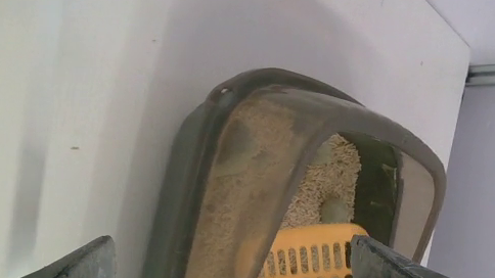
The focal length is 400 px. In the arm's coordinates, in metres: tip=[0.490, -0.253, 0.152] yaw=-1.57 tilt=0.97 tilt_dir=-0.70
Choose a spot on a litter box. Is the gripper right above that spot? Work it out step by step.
Litter box: pixel (205, 222)
Going straight down, the gripper lands at: (86, 200)
Error right in the image ~ 0.040 m
Error up in the image ~ -0.009 m
Image right, in the arm's axes = (cos(yaw), sin(yaw)) = (cos(-1.57), sin(-1.57)) = (0.001, -1.000)
Image up, in the arm's axes = (-sin(yaw), cos(yaw)) = (1.000, 0.001)
Move = error right * image right + error up * image up = 0.040 * (0.001, -1.000) + (-0.009) * (1.000, 0.001) = (-0.009, -0.040) m
New position = tip + move = (0.490, -0.253) + (-0.009, -0.040) = (0.481, -0.293) m
Distance to move = sqrt((-0.009)**2 + (-0.040)**2) = 0.041 m
Lined up (within 0.02 m)? 0.041 >= 0.02, so no
